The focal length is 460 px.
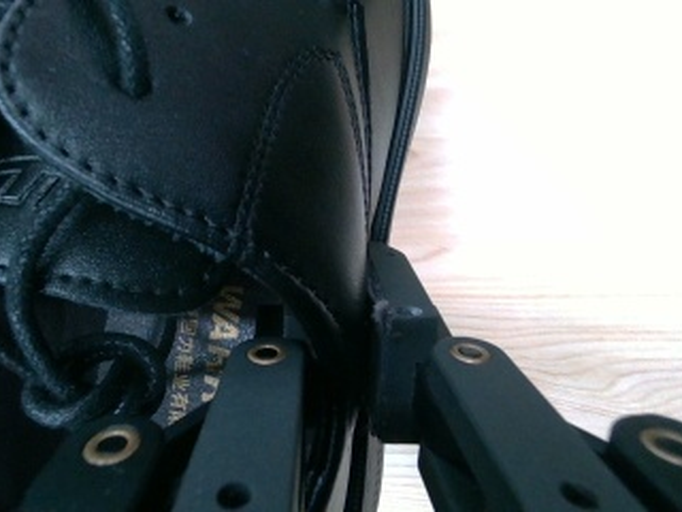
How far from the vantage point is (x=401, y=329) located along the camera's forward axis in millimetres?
85

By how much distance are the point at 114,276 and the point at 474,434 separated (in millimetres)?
61

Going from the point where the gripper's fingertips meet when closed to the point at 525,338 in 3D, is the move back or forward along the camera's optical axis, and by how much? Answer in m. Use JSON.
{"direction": "forward", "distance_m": 0.180}

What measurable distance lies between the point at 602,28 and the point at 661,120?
6.2 centimetres

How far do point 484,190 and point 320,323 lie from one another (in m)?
0.24

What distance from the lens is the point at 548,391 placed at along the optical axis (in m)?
0.29

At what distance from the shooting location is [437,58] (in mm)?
303

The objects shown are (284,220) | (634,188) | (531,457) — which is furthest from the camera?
(634,188)

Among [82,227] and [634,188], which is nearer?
[82,227]

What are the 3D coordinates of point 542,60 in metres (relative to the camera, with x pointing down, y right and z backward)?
(-0.117, 0.120, -0.286)

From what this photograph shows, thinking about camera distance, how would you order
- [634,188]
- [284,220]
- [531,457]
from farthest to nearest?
1. [634,188]
2. [284,220]
3. [531,457]

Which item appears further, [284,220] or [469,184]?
[469,184]

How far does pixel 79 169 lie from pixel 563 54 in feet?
0.97

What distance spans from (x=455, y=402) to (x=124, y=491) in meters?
0.05

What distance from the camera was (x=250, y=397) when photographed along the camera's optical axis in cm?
6.9

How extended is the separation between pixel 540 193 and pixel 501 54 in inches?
3.49

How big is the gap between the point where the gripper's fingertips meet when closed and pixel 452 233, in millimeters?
205

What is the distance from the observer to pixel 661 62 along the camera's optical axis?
26.8cm

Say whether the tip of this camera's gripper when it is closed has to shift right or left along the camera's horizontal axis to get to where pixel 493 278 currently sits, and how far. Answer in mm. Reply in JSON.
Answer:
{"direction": "right", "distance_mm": 94}

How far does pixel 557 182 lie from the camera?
0.935ft

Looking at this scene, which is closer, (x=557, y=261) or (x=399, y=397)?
(x=399, y=397)

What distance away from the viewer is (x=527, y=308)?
292 mm

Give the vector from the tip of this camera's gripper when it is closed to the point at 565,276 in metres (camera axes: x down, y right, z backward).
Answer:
(0.006, 0.133, -0.173)

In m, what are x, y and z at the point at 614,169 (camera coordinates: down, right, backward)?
(-0.049, 0.156, -0.276)

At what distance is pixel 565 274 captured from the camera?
11.24 inches

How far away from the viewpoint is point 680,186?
0.27 meters

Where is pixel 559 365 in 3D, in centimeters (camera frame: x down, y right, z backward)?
(6.6, 13.0, -28.8)
